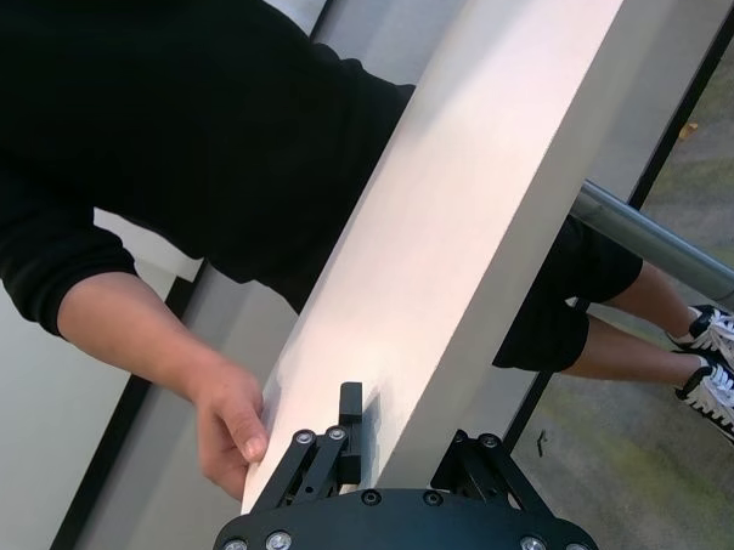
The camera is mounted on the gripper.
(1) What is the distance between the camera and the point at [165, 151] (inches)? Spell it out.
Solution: twenty inches
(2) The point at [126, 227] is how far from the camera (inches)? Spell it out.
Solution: forty-five inches
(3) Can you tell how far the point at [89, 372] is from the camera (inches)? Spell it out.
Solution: forty-seven inches
